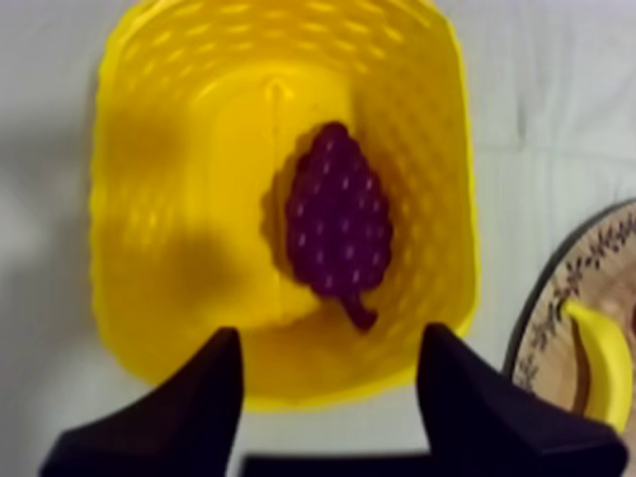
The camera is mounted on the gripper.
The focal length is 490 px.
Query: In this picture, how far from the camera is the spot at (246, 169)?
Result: approx. 34.0 cm
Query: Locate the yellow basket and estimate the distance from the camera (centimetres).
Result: (146, 344), 24.7 cm
